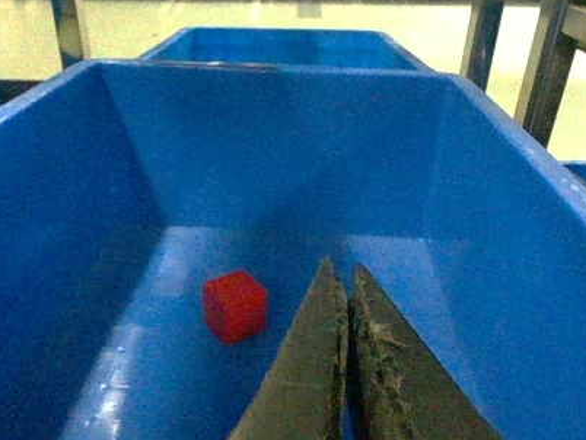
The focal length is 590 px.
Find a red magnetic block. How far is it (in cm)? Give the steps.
Pixel: (233, 297)
Edges: (225, 276), (246, 336)
Size in the image = √((246 - 225)² + (336 - 276)²) = 64 px
Physical size ≈ 4.7 cm
Distance from the camera = focal length · physical size / size in the image = 590 · 4.7 / 64 = 43.3 cm
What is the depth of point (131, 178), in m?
0.57
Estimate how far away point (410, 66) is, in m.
0.69
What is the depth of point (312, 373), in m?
0.07
